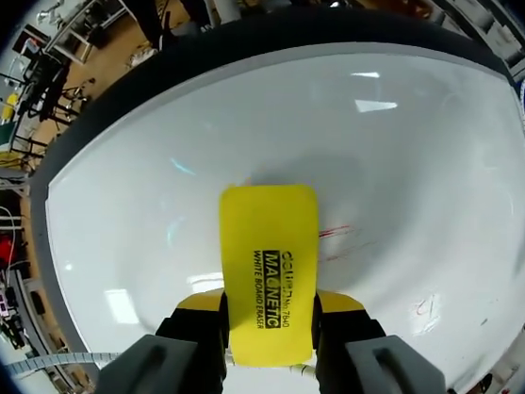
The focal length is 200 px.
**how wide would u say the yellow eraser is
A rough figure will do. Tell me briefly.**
The yellow eraser has a width of 5 cm.

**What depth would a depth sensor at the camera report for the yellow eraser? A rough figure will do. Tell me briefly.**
From the lens, the yellow eraser is about 10 cm away.

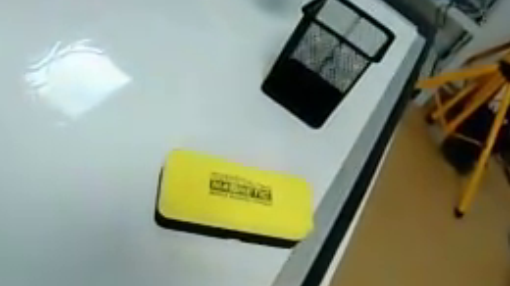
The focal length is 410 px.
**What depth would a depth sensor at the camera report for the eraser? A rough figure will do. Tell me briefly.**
From the lens, the eraser is about 28 cm away.

